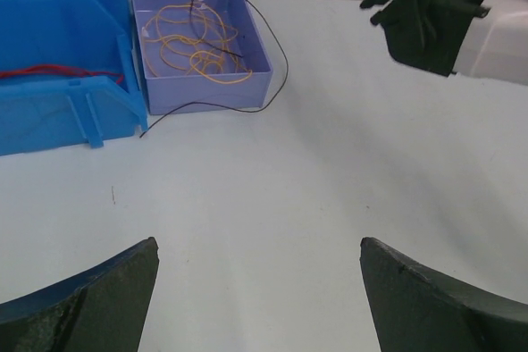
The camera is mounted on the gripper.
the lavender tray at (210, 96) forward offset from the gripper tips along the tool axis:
0.336 metres.
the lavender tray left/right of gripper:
Left.
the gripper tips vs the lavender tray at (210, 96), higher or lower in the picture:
Lower.
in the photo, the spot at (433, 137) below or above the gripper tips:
Above.
